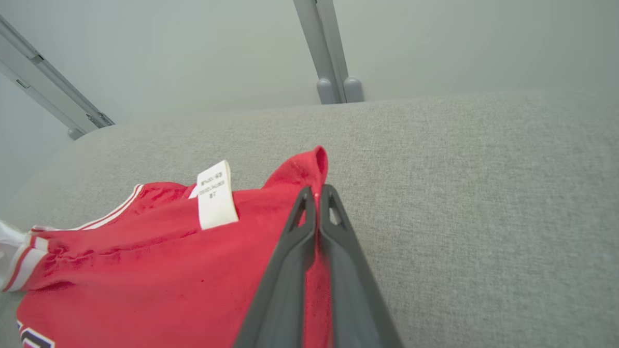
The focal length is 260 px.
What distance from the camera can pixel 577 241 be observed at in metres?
0.142

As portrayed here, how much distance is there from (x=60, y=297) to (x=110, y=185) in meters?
0.165

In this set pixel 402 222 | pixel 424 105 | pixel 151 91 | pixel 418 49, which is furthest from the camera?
pixel 151 91

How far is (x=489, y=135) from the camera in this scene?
212mm

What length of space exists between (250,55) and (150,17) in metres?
0.276

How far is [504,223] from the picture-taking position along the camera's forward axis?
160 mm

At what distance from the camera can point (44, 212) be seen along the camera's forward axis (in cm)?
33.8

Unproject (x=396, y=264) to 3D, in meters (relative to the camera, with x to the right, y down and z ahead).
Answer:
(0.055, 0.057, 0.161)

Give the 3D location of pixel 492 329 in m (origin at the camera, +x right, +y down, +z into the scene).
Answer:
(0.093, 0.079, 0.127)

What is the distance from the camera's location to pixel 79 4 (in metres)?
0.651

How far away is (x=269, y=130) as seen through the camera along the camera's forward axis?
0.310 meters

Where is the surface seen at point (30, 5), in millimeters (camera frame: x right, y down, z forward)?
(-844, -509, 705)

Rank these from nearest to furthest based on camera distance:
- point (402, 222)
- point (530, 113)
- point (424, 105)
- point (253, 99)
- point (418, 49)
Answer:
point (402, 222) < point (530, 113) < point (424, 105) < point (418, 49) < point (253, 99)

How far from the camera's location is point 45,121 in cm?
92.4

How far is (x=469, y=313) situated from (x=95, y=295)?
257 millimetres

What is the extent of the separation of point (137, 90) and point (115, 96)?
0.148 meters

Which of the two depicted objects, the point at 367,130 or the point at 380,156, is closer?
the point at 380,156

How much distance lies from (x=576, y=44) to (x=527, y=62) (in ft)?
0.226

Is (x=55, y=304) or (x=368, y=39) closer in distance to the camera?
(x=55, y=304)

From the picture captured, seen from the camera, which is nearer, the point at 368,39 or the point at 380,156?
the point at 380,156

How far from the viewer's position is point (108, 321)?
17.3cm

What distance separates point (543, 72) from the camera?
1.443 ft

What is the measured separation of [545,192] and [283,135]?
0.766ft
